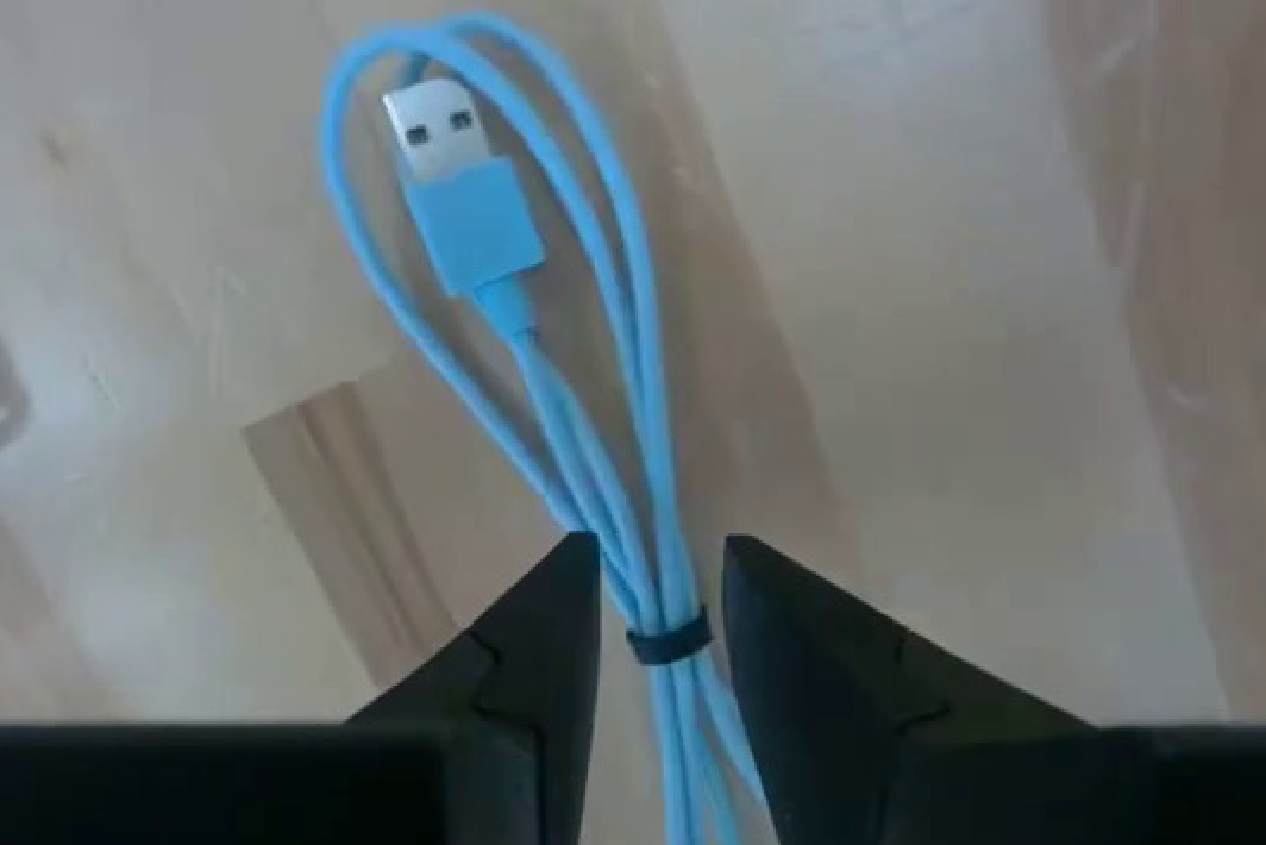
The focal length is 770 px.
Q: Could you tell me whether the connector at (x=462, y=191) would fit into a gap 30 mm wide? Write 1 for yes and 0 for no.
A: 1
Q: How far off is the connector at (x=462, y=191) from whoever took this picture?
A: 104 mm
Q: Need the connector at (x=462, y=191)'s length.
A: 35 mm
